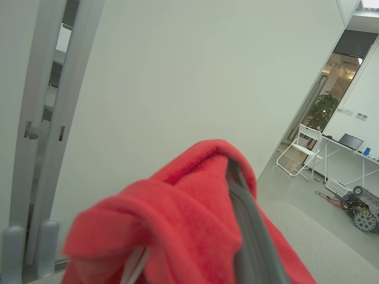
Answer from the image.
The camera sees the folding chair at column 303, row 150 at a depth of 273.7 centimeters.
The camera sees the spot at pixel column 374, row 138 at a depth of 258.7 centimeters.
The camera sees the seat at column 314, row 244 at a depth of 61.2 centimeters.
